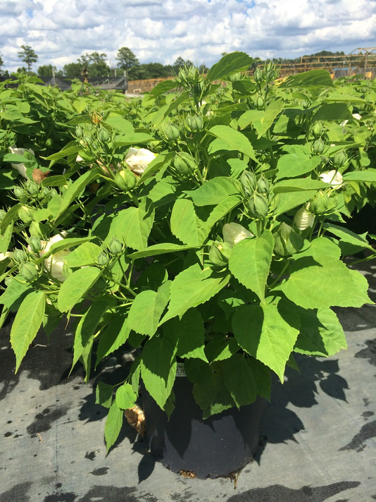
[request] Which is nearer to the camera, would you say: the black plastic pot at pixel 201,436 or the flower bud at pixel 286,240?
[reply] flower bud
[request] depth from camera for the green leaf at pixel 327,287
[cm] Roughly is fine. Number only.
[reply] 99
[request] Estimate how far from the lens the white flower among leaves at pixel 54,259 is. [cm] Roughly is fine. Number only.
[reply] 117
